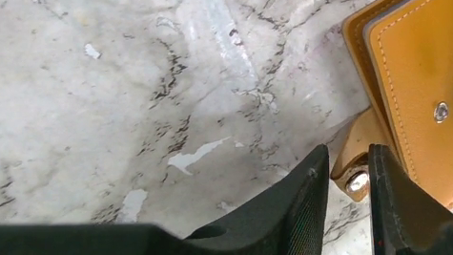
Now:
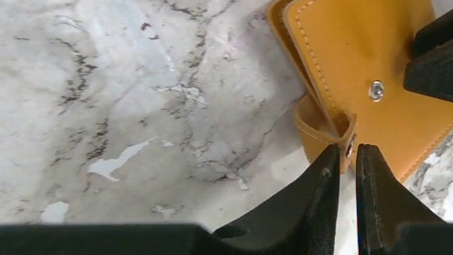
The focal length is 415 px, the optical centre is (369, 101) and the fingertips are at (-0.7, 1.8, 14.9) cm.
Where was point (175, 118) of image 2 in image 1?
[248, 121]
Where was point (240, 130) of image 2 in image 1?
[305, 137]
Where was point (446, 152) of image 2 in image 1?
out of view
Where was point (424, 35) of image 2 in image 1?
out of view
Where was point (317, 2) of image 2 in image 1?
[398, 23]
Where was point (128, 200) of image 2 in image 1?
[198, 194]
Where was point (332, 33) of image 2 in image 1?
[405, 53]
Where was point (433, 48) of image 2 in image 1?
out of view
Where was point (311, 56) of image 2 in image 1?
[387, 75]
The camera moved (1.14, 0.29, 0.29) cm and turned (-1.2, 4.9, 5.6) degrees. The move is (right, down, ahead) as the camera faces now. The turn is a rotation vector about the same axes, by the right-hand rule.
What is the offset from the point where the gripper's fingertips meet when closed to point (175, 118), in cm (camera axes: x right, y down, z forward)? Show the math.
Same point in image 1: (248, 121)
Lens distortion: small
Corrected for the turn = (248, 121) rotated by (1.2, -4.9, -5.6) degrees = (211, 127)
Disparity in x = 211 - 175 = 36 px
Pixels from centre = 211 - 369 = -158 px
Depth = (focal length * move right - pixels from centre * move ahead) / disparity = (415 * 1.14 - (-158) * 0.29) / 36 = (473.1 - (-45.82)) / 36 = 518.92 / 36 = 14.4 cm
Right of the camera = (x - centre x) * depth / focal length = (175 - 369) * 14.4 / 415 = -6.7 cm
Down from the camera = (y - centre y) * depth / focal length = (118 - 101) * 14.4 / 415 = 0.6 cm
Offset = (right, down, depth) - fingertips = (-6.7, 0.6, 14.4) - (-0.7, 1.8, 14.9) = (-6.0, -1.2, -0.5) cm
Between the fingers? no
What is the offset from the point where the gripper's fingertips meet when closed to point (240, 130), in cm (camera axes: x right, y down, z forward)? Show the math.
Same point in image 1: (305, 137)
Lens distortion: small
Corrected for the turn = (305, 137) rotated by (1.2, -4.9, -5.6) degrees = (272, 137)
Disparity in x = 272 - 240 = 32 px
Pixels from centre = 272 - 369 = -97 px
Depth = (focal length * move right - pixels from centre * move ahead) / disparity = (415 * 1.14 - (-97) * 0.29) / 32 = (473.1 - (-28.13)) / 32 = 501.23 / 32 = 15.7 cm
Right of the camera = (x - centre x) * depth / focal length = (240 - 369) * 15.7 / 415 = -4.9 cm
Down from the camera = (y - centre y) * depth / focal length = (130 - 101) * 15.7 / 415 = 1.1 cm
Offset = (right, down, depth) - fingertips = (-4.9, 1.1, 15.7) - (-0.7, 1.8, 14.9) = (-4.2, -0.7, 0.8) cm
Between the fingers? maybe
